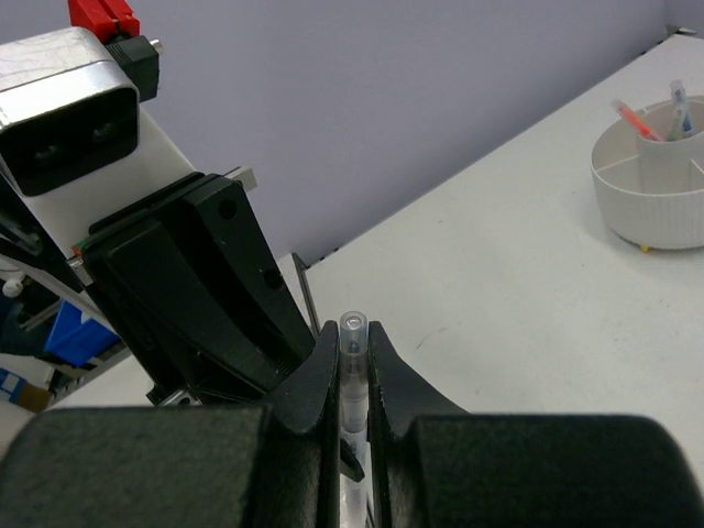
sensor-to-point at (239, 122) distance (inches) ... 24
the point at (300, 73) depth value (inches) ... 24
direct distance the point at (35, 70)–the point at (508, 281) (inches) ... 19
camera-nearest of the point at (602, 157) and the point at (36, 391) ... point at (602, 157)
the point at (508, 281) depth estimate (inches) ... 21
farther target (the point at (35, 70), the point at (144, 310)) ... point at (144, 310)
dist the point at (602, 157) to the point at (144, 310) (inches) ... 19
distance between the point at (36, 391) and the point at (300, 73) (inches) ... 93
